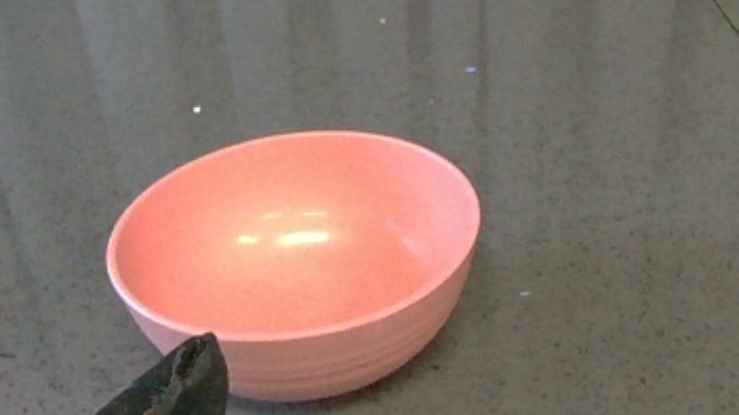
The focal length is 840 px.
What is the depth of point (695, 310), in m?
0.342
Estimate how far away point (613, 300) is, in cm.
35.0
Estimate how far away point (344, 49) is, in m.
0.591
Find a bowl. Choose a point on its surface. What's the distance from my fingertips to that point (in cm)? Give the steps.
Where the fingertips would meet: at (536, 352), depth ≈ 10.0 cm
Bowl: at (316, 249), depth ≈ 37.6 cm
Forward = object depth - fingertip depth = 37.6 - 10.0 = 27.6 cm
Right of the fingertips ≈ -7.7 cm
Down from the fingertips ≈ 1.6 cm
Total distance = sqrt(forward^2 + right^2 + down^2) = sqrt(27.6^2 + (-7.7)^2 + 1.6^2) = 28.7 cm
